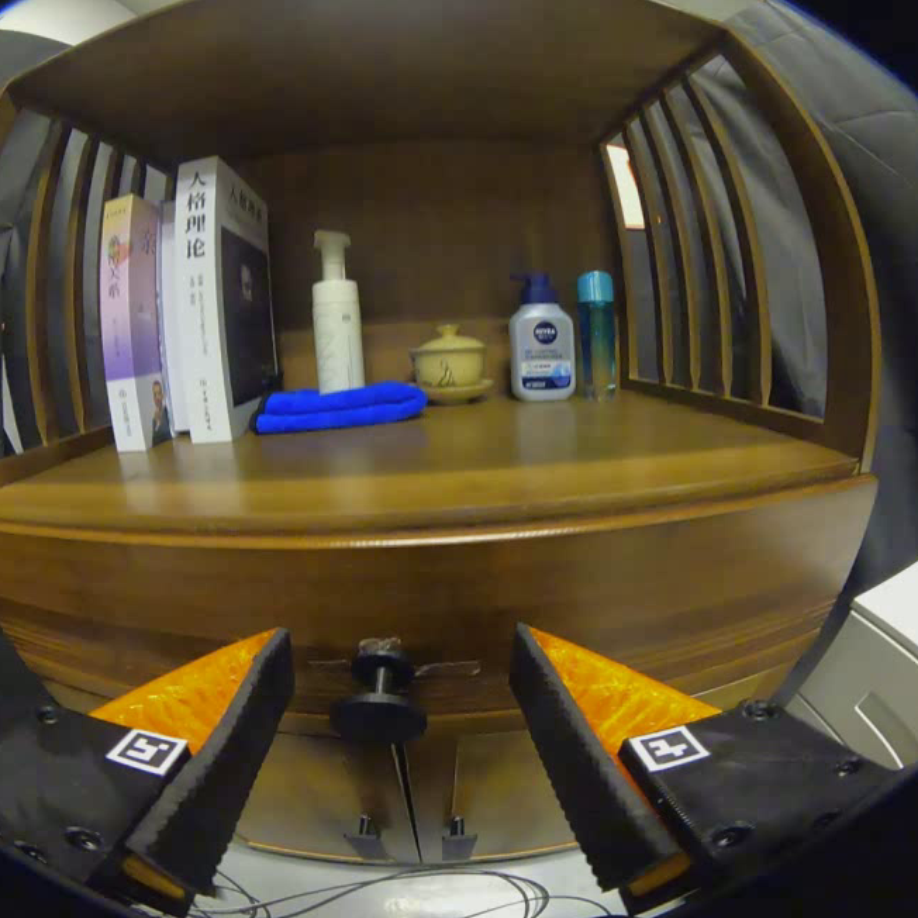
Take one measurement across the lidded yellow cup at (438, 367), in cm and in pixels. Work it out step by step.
True size ~ 7.1 cm
Edge pixels: (411, 372), (486, 359)
Size in pixels = sqrt((486 - 411)**2 + (372 - 359)**2) = 76 px
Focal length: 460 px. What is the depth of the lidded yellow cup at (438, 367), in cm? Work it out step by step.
Depth = focal length * true size / size in pixels = 460 * 7.1 / 76 = 43.0 cm
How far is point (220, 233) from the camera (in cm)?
29.9
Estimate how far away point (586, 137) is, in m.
0.39
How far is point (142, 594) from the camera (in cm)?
17.6
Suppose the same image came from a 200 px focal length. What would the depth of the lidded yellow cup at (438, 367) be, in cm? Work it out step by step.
Depth = focal length * true size / size in pixels = 200 * 7.1 / 76 = 18.7 cm
